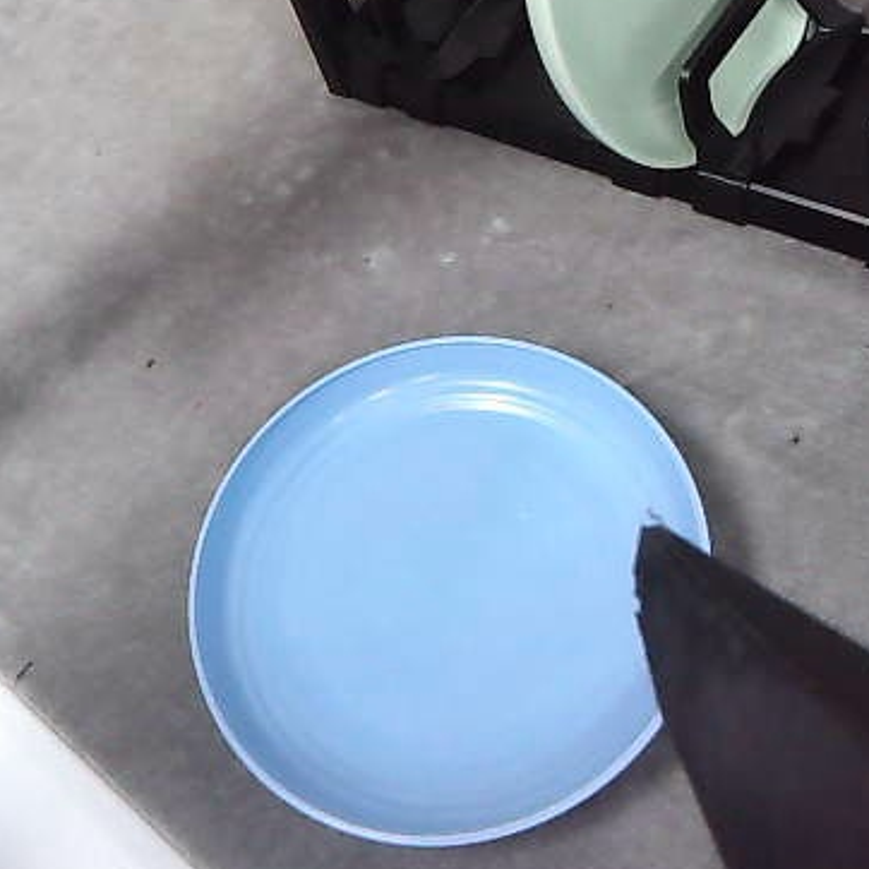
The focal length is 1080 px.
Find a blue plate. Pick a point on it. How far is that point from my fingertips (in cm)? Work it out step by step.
Where the fingertips would meet: at (313, 566), depth ≈ 12.3 cm
Blue plate: at (421, 663), depth ≈ 40.5 cm
Forward = object depth - fingertip depth = 40.5 - 12.3 = 28.2 cm
Right of the fingertips ≈ 4.2 cm
Down from the fingertips ≈ 10.4 cm
Distance = √(forward² + right² + down²) = √(28.2² + 4.2² + 10.4²) = 30.3 cm
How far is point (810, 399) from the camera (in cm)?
42.1
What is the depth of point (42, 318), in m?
0.602
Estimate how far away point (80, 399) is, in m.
0.556
